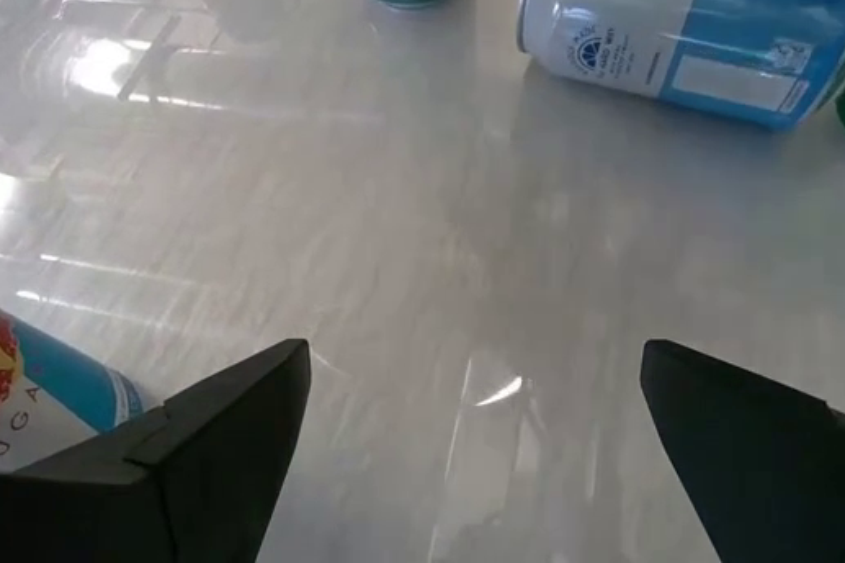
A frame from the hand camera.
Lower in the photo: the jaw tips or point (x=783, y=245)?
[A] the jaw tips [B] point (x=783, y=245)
A
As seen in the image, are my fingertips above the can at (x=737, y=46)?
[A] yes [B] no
B
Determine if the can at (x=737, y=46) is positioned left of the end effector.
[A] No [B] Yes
A
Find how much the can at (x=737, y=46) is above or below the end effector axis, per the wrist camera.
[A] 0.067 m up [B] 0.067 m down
A
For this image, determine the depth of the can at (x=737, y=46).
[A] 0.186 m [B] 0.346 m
A
